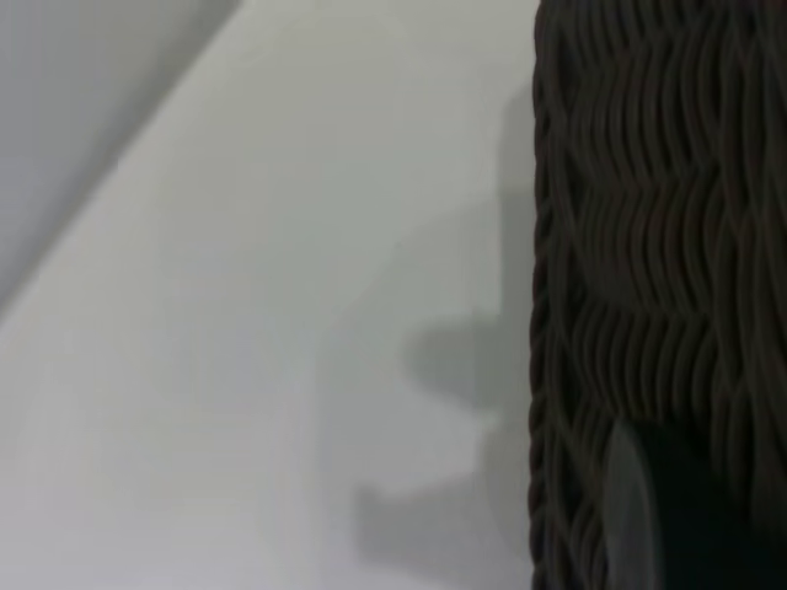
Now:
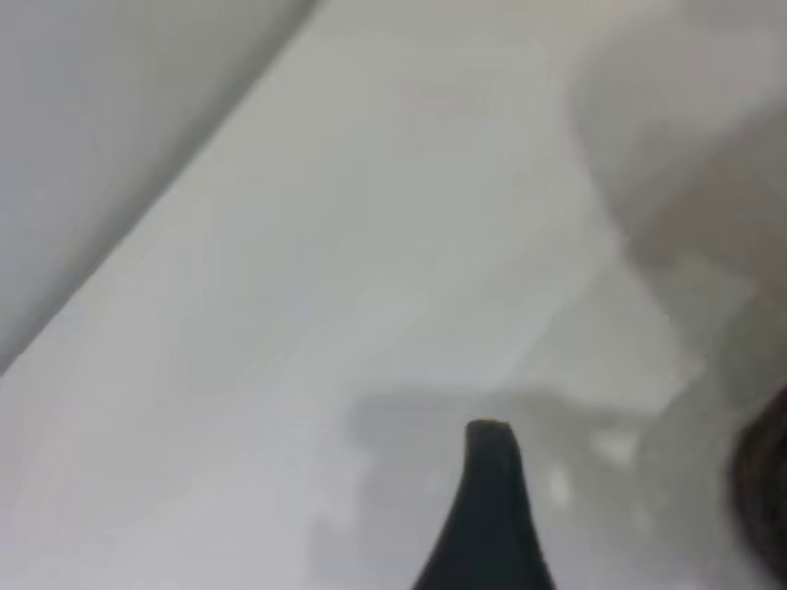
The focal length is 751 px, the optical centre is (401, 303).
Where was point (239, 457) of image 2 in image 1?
[237, 442]
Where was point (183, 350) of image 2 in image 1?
[170, 316]
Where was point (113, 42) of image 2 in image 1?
out of view
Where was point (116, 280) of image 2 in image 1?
[92, 235]
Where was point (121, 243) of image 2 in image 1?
[96, 192]
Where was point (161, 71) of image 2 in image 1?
out of view
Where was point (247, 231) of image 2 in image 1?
[240, 173]
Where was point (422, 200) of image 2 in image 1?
[448, 128]
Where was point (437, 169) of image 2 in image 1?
[466, 87]
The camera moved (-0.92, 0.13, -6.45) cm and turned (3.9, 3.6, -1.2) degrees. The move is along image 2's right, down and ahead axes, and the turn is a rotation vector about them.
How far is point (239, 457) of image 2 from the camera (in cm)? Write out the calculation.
Same point in image 1: (237, 442)
Lens distortion: small
With the camera's turn undone = (237, 442) rotated by (-3.9, -3.6, 1.2) degrees = (180, 494)
Parallax in x = 180 - 239 = -59 px
Pixels from centre = 180 - 401 = -221 px
Depth = (focal length × move right - pixels from centre × move ahead) / parallax = (751 × (-0.92) - (-221) × (-6.45)) / (-59) = (-690.92 - 1425.45) / (-59) = -2116.37 / (-59) = 35.9 cm
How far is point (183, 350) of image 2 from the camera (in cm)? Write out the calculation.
Same point in image 1: (170, 316)
Lens distortion: small
With the camera's turn undone = (170, 316) rotated by (-3.9, -3.6, 1.2) degrees = (116, 363)
Parallax in x = 116 - 183 = -67 px
Pixels from centre = 116 - 401 = -285 px
Depth = (focal length × move right - pixels from centre × move ahead) / parallax = (751 × (-0.92) - (-285) × (-6.45)) / (-67) = (-690.92 - 1838.25) / (-67) = -2529.17 / (-67) = 37.7 cm
